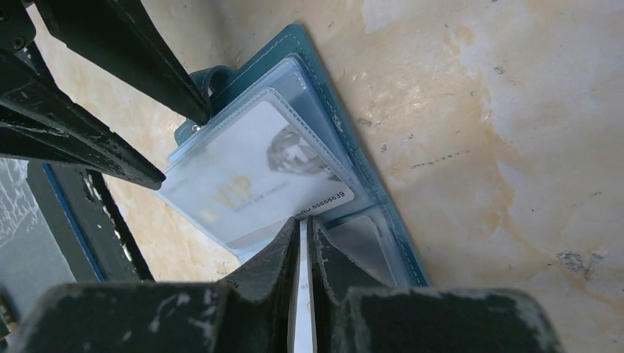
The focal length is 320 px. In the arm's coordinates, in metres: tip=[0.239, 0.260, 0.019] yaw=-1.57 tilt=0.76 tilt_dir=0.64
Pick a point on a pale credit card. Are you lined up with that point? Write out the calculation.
Pale credit card: pixel (254, 178)
Going straight down, the gripper lands at: (311, 217)
Gap right in the picture ≈ -0.015 m
Gap up in the picture ≈ 0.023 m
Picture right, in the arm's axes = (cos(yaw), sin(yaw)) = (cos(-1.57), sin(-1.57)) = (0.001, -1.000)
Picture up, in the arm's axes = (-sin(yaw), cos(yaw)) = (1.000, 0.001)
Move = gap right × picture right + gap up × picture up = -0.015 × (0.001, -1.000) + 0.023 × (1.000, 0.001) = (0.023, 0.015) m
New position = tip + move = (0.239, 0.260) + (0.023, 0.015) = (0.262, 0.275) m
Length of the move = √(0.023² + 0.015²) = 0.027 m
Lined up (within 0.02 m)? 0.027 ≥ 0.02, so no
